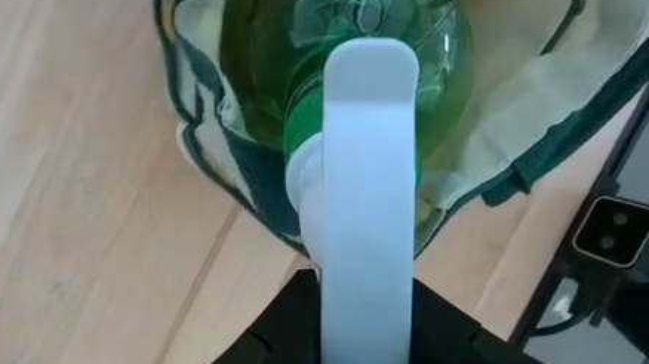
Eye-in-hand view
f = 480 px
At what distance from the camera does the spot at (599, 22) appear (m)?

Estimated at 0.140 meters.

Which one is deeper in the image, the green spray bottle at (345, 19) or the spot at (357, 225)?

I'd go with the green spray bottle at (345, 19).

Distance of the spot at (20, 40) from the lens (m)?

It's about 0.212 meters away.

Compute the depth of the spot at (14, 305) in camera coordinates. (in m)

Its depth is about 0.233 meters.

What distance is the spot at (122, 156) from the camera at (m)?

The camera is 0.238 meters from the spot at (122, 156).

For this image, determine the depth of the spot at (347, 135). (in m)

Approximately 0.074 meters.

